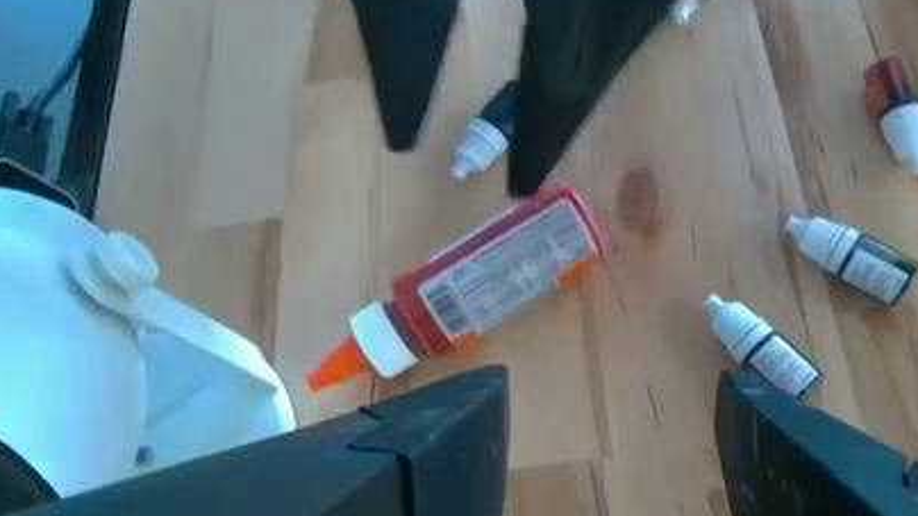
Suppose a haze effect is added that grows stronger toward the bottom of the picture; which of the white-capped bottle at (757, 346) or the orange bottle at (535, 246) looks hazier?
the white-capped bottle

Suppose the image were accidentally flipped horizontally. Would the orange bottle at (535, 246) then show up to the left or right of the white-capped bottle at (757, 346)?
right

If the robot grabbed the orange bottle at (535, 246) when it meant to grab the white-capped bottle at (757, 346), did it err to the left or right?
left

